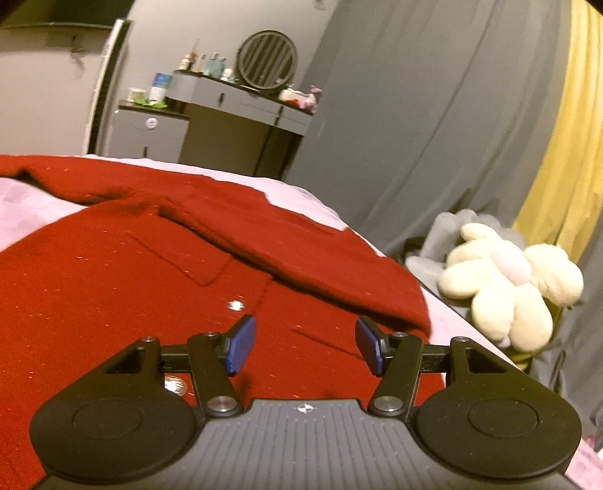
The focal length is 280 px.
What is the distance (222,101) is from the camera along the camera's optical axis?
4.283ft

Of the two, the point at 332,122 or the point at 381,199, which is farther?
the point at 332,122

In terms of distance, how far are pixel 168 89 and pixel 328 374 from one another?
1.719 meters

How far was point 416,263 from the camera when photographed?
899mm

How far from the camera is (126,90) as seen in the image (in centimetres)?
119.4

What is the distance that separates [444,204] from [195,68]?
5.146 ft

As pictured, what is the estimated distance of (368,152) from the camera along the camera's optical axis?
136.6 cm

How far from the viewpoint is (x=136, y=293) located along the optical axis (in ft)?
0.704

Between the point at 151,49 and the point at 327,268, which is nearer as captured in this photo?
the point at 327,268

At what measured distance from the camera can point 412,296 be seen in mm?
369

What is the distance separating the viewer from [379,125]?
1.309 metres

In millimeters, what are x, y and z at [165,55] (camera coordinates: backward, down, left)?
(-1203, -1186, 835)

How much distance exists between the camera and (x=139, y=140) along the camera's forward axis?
3.796 feet

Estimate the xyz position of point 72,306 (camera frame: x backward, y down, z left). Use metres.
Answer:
(-0.166, 0.042, 0.188)

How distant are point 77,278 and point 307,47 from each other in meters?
2.140

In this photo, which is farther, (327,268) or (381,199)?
(381,199)

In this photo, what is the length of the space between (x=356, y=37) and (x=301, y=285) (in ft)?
5.916
